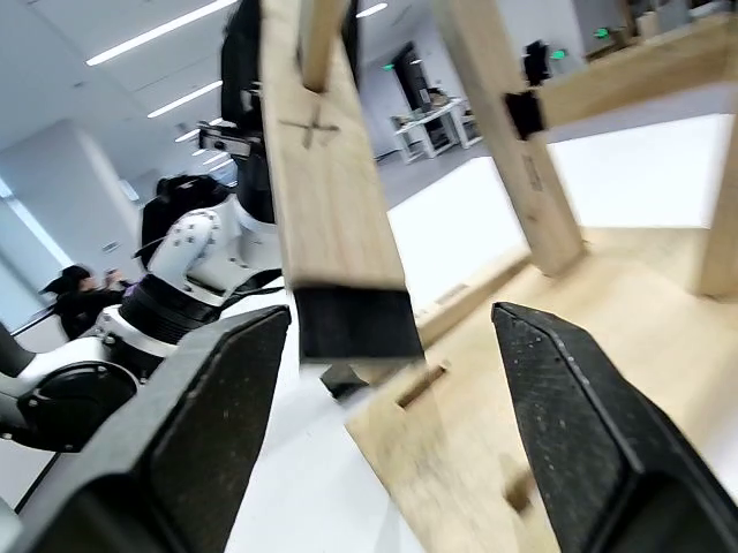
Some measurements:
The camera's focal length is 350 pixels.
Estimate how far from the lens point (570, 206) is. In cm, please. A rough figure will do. 25 cm
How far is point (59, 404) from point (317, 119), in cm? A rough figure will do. 30 cm
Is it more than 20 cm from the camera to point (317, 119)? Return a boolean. false
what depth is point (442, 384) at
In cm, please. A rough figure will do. 22 cm
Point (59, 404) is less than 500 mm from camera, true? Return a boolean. true
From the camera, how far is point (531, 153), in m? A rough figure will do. 0.23 m
